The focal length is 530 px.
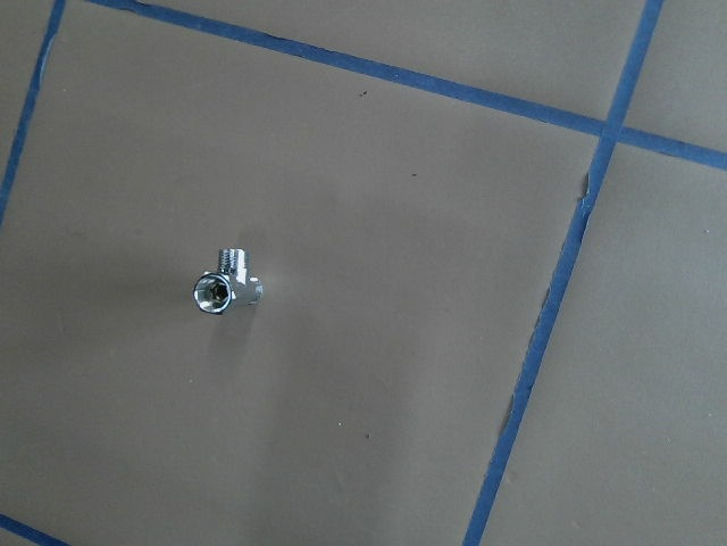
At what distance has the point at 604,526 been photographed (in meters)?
0.328

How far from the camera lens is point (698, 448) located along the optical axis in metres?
0.320

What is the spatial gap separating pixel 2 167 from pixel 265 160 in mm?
206

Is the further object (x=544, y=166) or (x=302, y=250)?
(x=302, y=250)

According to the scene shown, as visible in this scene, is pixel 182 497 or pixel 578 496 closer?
pixel 578 496

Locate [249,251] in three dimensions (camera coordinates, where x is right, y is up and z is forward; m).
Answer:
(-0.080, 0.013, 0.363)

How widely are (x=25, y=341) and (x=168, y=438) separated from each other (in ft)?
0.435

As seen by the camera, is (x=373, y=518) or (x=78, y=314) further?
(x=78, y=314)

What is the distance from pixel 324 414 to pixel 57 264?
0.740 ft

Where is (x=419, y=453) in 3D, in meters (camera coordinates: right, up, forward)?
(0.036, -0.120, 0.346)

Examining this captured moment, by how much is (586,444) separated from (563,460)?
0.057 feet

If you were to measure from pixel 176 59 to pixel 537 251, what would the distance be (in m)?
0.282

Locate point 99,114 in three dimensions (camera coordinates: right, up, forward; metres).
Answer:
(-0.193, 0.114, 0.380)

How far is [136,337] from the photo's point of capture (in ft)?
1.235

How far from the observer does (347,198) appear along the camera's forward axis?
0.353m

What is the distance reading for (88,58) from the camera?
15.03 inches

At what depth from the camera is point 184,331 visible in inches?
14.61

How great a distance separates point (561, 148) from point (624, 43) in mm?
74

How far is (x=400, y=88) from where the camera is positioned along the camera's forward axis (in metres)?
0.347

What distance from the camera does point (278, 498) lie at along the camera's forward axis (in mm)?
360

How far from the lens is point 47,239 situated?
1.270 ft
